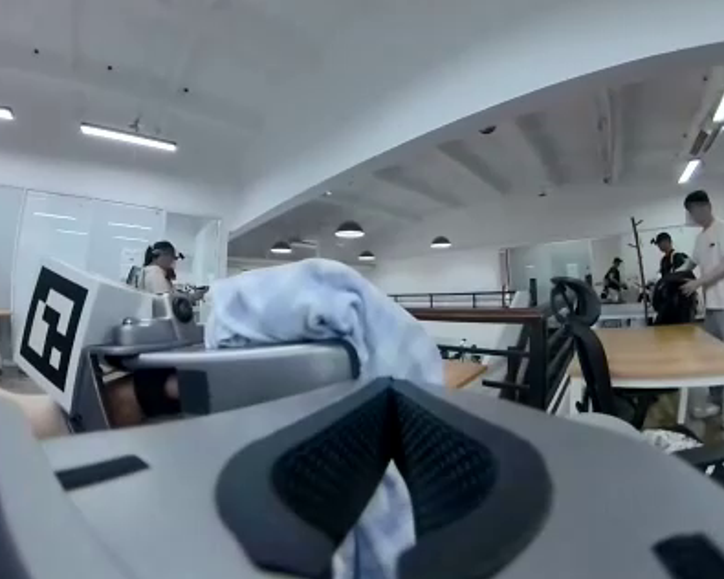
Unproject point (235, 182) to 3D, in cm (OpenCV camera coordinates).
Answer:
(-221.4, -177.5, 440.8)

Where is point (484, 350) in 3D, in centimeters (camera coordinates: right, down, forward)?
(65.3, 34.7, 141.0)

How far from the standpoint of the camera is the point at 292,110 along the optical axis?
2939mm

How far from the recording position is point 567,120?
2.805m

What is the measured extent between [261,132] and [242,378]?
442.9 centimetres

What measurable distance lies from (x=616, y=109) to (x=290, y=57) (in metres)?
4.062

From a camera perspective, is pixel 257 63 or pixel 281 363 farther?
pixel 257 63

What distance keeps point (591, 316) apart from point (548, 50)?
55.87 inches

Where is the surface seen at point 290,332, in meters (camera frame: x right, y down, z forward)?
(-0.036, 0.022, 0.141)

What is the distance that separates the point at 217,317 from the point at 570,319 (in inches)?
36.59

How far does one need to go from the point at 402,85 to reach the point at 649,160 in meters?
5.313

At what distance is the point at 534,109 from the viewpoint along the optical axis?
3.798ft

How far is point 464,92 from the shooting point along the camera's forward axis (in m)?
1.340

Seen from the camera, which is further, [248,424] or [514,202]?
[514,202]

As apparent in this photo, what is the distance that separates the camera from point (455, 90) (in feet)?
4.556

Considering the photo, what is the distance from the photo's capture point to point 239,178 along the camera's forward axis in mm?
4364

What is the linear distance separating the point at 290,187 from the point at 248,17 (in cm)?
178.7

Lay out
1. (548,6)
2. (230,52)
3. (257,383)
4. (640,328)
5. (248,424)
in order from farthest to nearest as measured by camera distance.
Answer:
1. (230,52)
2. (640,328)
3. (548,6)
4. (257,383)
5. (248,424)

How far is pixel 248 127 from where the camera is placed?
3.618 metres

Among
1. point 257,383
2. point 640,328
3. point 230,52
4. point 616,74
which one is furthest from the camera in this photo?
point 230,52

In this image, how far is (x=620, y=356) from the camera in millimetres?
983

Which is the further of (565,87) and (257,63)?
(257,63)

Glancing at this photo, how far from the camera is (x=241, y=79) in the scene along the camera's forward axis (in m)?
2.632
